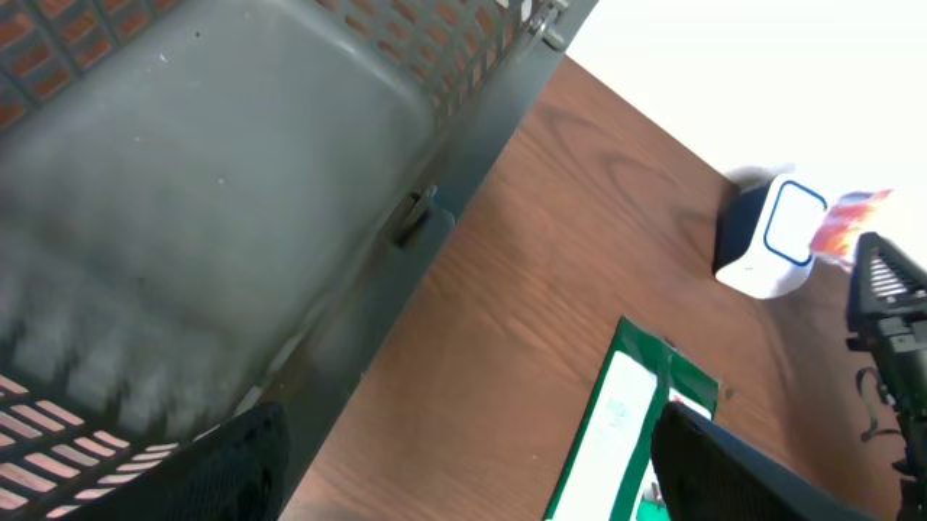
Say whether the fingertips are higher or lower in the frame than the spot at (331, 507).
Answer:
higher
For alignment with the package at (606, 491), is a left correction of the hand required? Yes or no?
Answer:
no
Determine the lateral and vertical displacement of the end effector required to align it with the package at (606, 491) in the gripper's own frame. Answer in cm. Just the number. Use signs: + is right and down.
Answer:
[12.6, 30.1]
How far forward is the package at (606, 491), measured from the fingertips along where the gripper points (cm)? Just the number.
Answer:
21.8
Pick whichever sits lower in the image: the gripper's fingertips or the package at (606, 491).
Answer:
the package at (606, 491)
